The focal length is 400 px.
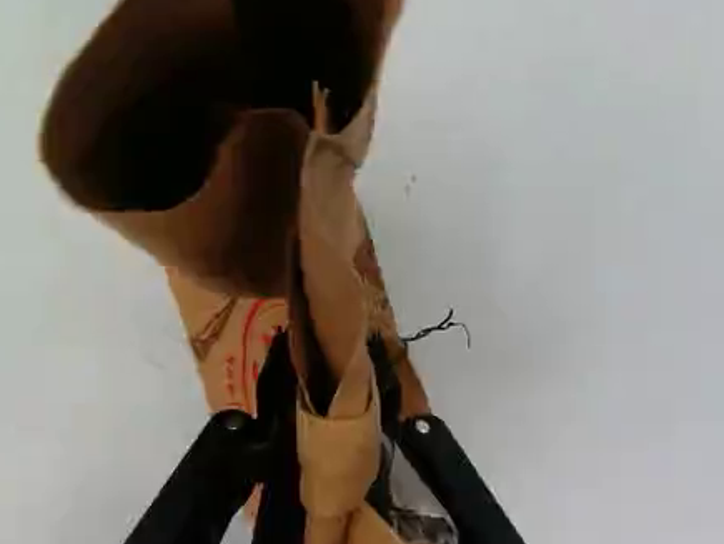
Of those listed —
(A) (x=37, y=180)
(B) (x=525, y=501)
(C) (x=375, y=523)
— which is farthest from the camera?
(B) (x=525, y=501)

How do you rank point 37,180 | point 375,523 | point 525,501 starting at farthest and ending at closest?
point 525,501 > point 37,180 > point 375,523

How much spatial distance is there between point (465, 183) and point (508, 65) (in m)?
0.12

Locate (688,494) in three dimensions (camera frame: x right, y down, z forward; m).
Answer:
(0.342, 0.234, 0.441)

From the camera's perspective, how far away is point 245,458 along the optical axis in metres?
0.12

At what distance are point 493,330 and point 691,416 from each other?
0.747 feet

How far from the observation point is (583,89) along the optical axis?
1.277ft

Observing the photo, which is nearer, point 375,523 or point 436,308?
point 375,523

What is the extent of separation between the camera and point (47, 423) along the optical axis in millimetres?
381

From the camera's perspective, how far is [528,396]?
417 mm

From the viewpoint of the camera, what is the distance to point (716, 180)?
0.41 metres

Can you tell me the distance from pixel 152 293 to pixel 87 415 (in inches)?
5.68

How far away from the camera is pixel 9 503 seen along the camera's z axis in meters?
0.39

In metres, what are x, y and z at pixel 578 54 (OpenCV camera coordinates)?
(0.206, -0.210, 0.386)

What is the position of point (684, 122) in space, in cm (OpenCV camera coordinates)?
(31.3, -14.6, 39.9)

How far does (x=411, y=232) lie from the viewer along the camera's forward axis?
0.39m

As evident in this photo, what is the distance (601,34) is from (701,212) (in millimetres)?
200

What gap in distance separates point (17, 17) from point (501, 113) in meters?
0.48

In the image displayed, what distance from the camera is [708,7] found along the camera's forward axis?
389mm

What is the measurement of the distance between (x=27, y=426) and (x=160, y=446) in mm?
141

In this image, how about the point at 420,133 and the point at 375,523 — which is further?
the point at 420,133

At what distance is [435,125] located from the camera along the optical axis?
1.255ft
